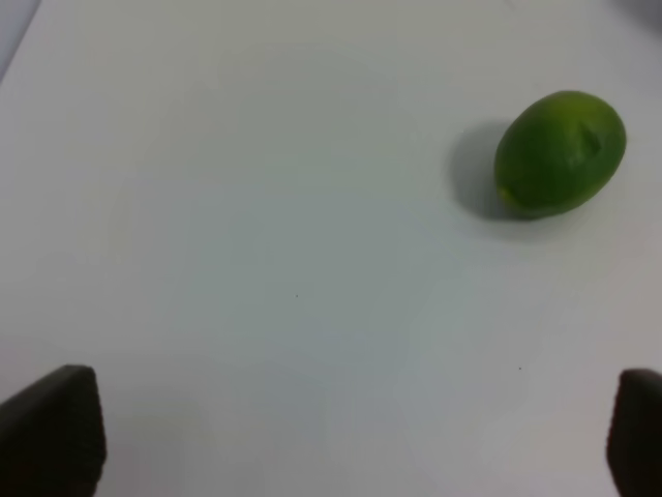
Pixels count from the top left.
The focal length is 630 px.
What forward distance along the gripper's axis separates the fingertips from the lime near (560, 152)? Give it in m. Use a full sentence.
Along the tool axis, the lime near (560, 152) sits beyond the tool tip by 0.249 meters.
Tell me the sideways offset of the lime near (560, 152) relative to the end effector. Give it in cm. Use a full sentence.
Laterally, the lime near (560, 152) lies away from the gripper tips by 12.5 centimeters right.
